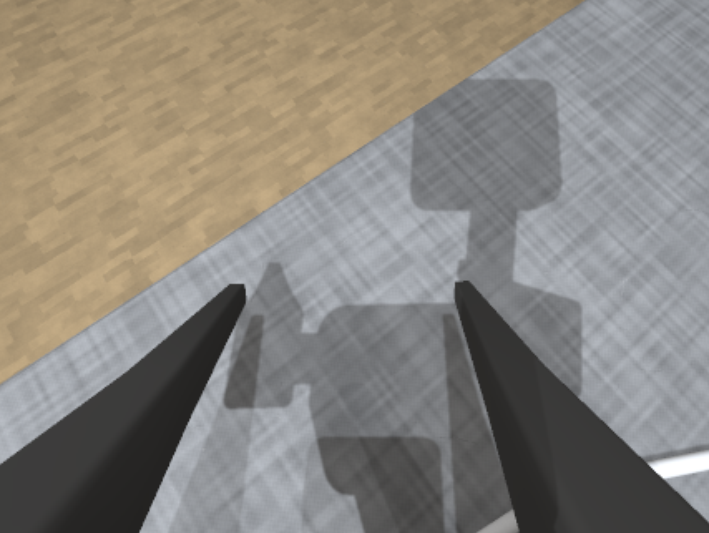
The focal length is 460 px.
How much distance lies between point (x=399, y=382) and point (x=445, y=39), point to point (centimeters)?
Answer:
138.3 cm.
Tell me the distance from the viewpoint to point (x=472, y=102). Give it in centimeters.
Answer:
21.7 cm.
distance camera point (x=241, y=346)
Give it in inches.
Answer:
7.4 in.
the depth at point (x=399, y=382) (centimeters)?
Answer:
18.1 cm.
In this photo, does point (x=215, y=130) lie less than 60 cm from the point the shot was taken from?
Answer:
No.
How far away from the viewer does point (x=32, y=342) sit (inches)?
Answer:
42.9 in.
